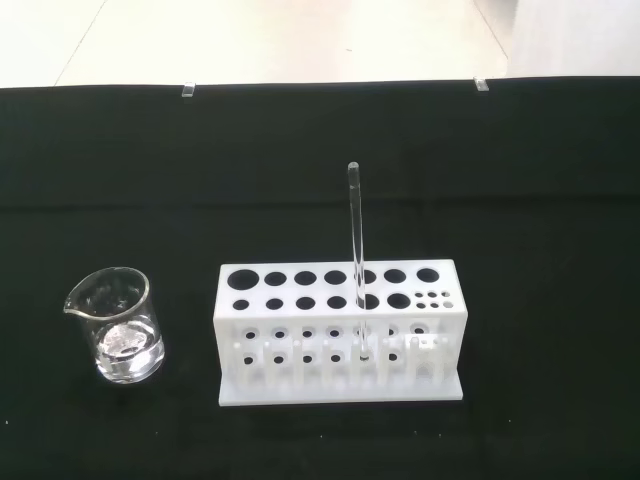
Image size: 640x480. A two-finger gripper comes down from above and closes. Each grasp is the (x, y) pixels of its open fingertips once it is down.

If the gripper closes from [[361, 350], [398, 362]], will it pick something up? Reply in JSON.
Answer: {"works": false, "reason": "finger_hits_object"}

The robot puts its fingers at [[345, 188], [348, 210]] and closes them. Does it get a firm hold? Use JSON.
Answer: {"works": true}

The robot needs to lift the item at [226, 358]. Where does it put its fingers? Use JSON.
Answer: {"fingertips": [[342, 188], [344, 209]]}

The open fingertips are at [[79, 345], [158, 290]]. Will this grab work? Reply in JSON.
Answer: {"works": true}

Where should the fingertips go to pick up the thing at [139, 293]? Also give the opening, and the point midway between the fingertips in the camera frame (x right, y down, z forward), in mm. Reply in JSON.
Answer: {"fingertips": [[62, 331], [161, 298]], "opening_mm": 90, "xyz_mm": [-195, 69, 572]}

